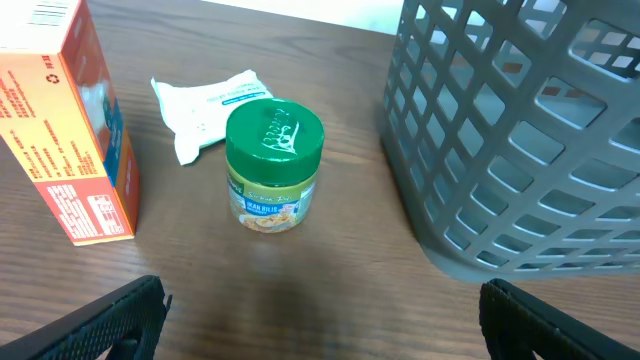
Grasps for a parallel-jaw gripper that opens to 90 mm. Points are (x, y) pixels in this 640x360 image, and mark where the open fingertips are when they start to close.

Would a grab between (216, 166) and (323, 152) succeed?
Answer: Yes

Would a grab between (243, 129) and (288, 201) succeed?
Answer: No

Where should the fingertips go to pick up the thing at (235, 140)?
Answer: [[212, 153], [330, 163]]

